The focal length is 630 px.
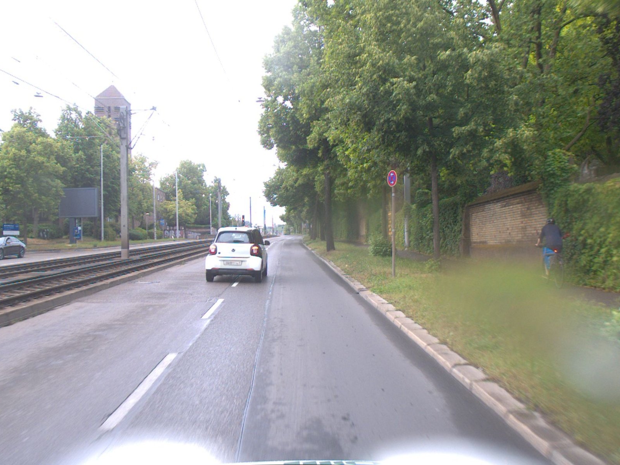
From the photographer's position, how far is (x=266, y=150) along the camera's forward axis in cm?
3581

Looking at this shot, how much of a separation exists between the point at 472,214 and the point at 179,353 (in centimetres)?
2010

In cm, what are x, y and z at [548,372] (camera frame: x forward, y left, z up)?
(574, -218, -121)

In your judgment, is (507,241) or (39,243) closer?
(507,241)

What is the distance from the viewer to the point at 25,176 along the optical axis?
167ft

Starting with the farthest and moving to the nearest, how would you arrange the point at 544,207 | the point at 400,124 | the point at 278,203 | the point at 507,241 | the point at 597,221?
the point at 278,203 > the point at 507,241 > the point at 544,207 > the point at 400,124 > the point at 597,221

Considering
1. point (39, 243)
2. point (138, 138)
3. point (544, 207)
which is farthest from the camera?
point (39, 243)

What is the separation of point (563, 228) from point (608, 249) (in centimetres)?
112

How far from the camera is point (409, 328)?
372 inches

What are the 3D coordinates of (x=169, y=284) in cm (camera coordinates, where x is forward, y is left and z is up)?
(1707, 383, -135)

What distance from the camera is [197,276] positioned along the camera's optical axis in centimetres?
2010

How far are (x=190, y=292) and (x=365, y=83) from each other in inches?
272

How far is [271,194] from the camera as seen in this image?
66.7m

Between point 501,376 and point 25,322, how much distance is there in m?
7.88

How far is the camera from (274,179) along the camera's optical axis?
67295 mm

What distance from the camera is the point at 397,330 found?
977cm

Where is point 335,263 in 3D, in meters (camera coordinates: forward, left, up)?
(25.90, -1.04, -1.21)

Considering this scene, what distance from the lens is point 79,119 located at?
7113cm

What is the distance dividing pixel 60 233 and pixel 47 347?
225 feet

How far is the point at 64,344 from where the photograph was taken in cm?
848

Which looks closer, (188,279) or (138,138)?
(188,279)

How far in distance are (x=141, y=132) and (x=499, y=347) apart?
2685cm

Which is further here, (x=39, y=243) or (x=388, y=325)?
(x=39, y=243)
